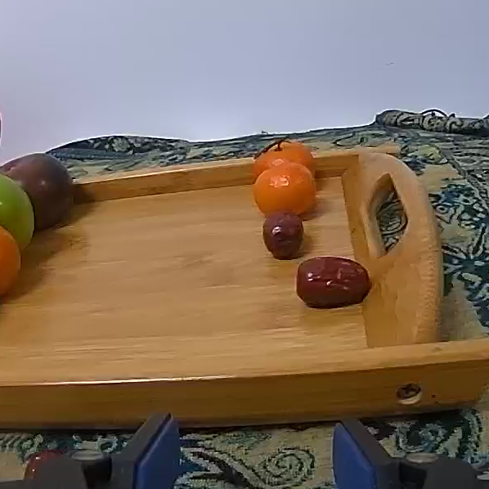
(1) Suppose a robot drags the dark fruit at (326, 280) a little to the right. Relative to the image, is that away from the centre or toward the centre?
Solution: Away from the centre
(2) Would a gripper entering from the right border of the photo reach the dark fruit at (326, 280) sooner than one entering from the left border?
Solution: Yes
